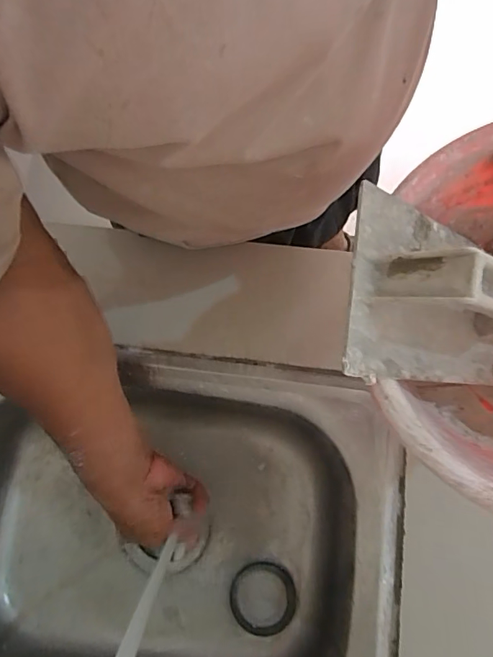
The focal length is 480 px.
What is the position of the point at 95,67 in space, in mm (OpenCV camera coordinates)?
(-56, -96, 178)

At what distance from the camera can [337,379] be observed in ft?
1.650

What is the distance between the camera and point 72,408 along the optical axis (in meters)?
0.409

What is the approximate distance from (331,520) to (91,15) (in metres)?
0.541

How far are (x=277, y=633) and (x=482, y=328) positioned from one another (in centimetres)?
43.0

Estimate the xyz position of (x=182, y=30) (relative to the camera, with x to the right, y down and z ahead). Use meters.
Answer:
(-0.024, -0.112, 0.181)

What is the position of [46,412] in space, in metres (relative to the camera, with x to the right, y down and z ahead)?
(-0.165, 0.069, 0.396)

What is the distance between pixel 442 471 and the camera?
0.277 m

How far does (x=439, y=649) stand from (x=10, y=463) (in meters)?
0.504

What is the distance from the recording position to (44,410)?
1.292ft

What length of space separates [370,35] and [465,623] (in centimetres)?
50.7

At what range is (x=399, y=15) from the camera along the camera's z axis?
27.7 cm

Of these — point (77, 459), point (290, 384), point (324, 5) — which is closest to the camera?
point (324, 5)

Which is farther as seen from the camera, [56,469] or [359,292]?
[56,469]

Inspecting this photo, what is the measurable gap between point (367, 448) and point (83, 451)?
279 mm

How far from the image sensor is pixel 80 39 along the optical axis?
6.56 inches

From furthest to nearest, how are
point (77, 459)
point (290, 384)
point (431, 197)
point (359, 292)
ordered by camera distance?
1. point (290, 384)
2. point (77, 459)
3. point (431, 197)
4. point (359, 292)

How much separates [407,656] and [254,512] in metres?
0.217

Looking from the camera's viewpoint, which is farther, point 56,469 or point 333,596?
point 56,469

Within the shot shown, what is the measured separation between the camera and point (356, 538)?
1.593 ft

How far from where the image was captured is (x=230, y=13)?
0.188 m

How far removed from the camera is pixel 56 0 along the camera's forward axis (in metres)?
0.154

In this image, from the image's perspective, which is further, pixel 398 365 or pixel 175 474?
pixel 175 474
